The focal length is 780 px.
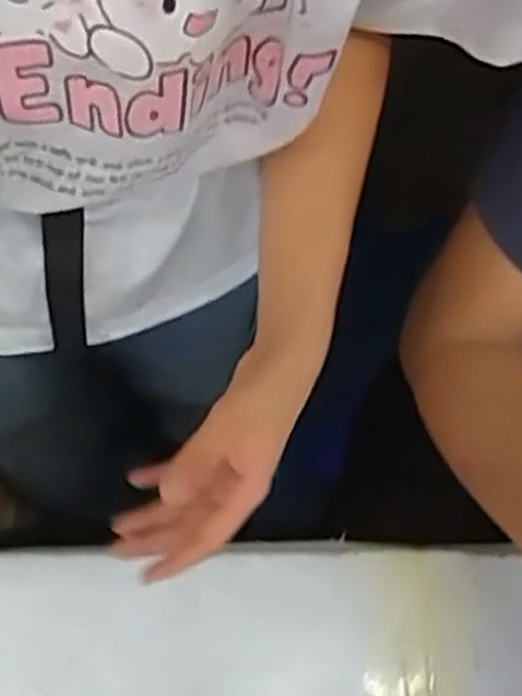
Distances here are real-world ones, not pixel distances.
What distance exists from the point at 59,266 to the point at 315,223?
158mm

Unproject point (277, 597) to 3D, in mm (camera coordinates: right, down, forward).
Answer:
(13, 200, 607)

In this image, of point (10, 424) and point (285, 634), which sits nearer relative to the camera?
point (285, 634)

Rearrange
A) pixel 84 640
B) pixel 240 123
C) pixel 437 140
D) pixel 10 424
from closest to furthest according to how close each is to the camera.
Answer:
1. pixel 240 123
2. pixel 84 640
3. pixel 10 424
4. pixel 437 140

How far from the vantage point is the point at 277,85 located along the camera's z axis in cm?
38.0

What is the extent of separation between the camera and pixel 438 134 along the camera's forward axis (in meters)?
0.95

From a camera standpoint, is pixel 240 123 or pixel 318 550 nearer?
pixel 240 123

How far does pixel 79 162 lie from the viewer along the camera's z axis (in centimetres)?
38.3

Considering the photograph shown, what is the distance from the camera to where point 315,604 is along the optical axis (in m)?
0.60

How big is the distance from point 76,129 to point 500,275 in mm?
333

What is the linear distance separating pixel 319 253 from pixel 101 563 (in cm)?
32.8

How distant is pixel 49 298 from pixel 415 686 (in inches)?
15.45

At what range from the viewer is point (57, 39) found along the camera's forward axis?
0.32 m

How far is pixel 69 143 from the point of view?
1.228ft

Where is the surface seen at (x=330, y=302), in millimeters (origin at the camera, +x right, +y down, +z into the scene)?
(37, -23, 448)

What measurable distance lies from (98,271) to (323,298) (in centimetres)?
14.8

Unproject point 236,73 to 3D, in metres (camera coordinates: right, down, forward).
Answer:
(-0.013, -0.124, 0.382)

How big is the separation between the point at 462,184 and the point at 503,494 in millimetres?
486

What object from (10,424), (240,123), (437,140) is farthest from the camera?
(437,140)

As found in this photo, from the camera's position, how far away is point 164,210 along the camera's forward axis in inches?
18.99

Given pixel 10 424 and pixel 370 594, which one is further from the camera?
pixel 10 424

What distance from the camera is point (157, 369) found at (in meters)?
0.72

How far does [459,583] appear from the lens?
2.033 feet
